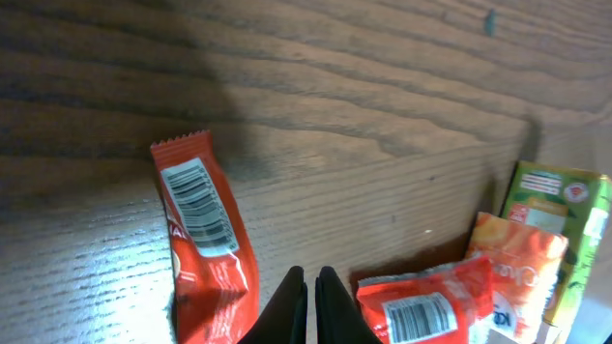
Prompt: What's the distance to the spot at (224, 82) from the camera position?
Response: Somewhere near 11.4 centimeters.

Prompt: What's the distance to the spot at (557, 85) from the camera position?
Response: Somewhere near 27.0 centimeters.

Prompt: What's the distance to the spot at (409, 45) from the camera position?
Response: Somewhere near 16.1 centimeters.

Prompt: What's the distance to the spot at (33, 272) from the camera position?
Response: Somewhere near 9.5 centimeters.

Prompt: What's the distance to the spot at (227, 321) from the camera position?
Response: Somewhere near 11.8 centimeters.

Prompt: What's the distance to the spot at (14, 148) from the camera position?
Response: Somewhere near 8.6 centimeters.

